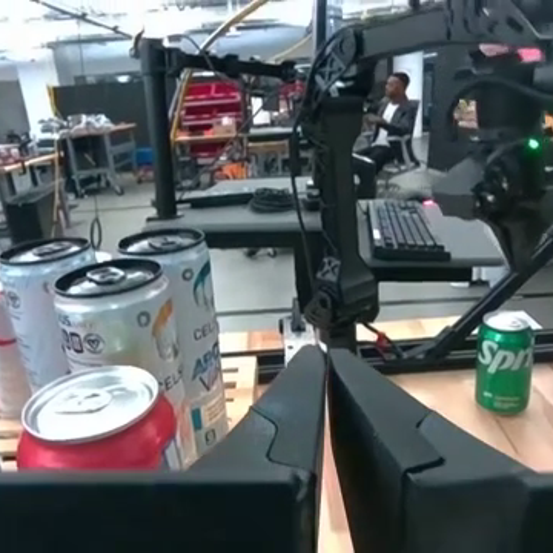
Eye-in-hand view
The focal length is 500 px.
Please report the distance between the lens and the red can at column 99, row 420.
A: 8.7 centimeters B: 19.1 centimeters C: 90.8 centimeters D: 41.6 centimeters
B
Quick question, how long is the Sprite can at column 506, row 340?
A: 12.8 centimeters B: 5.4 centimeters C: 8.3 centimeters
A
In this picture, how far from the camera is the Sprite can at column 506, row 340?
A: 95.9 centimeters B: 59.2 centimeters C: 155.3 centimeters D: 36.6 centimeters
B
